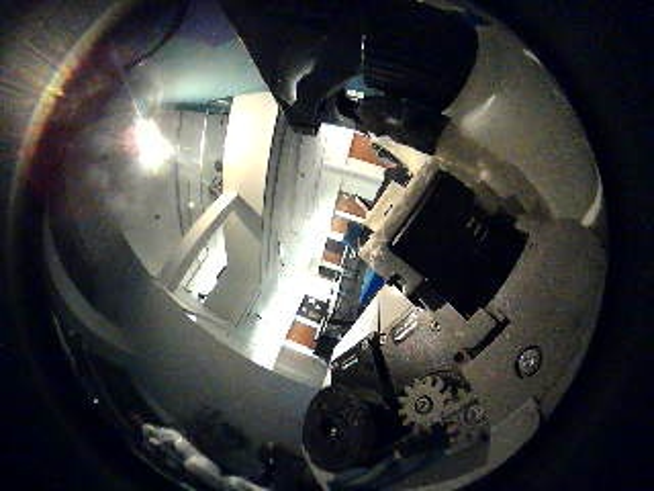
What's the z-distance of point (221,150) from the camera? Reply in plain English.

About 3.8 m.

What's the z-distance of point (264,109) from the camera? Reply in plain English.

About 2.6 m.

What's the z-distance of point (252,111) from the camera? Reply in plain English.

About 2.7 m.

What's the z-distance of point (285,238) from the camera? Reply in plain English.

About 5.1 m.

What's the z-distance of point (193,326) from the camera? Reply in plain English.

About 1.7 m.

